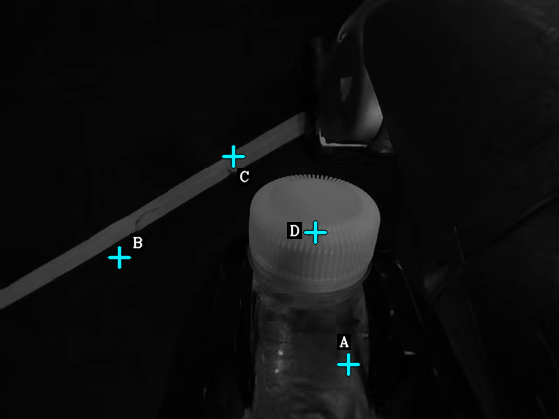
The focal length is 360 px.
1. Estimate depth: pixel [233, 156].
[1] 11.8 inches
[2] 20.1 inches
2
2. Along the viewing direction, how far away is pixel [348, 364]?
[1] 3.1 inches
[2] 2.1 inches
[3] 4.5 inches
1
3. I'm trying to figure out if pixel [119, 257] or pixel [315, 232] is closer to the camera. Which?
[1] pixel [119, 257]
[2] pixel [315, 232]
2
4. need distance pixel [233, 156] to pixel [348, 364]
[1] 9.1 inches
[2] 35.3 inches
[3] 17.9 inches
3
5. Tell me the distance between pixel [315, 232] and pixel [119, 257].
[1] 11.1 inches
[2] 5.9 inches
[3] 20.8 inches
3
